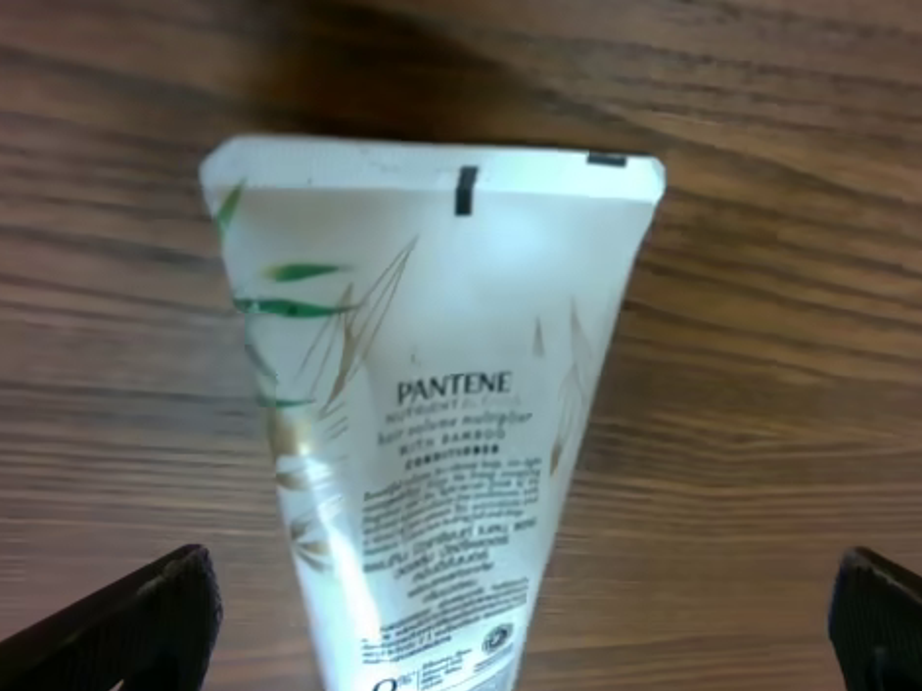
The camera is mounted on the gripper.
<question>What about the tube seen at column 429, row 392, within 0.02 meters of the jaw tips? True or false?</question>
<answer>false</answer>
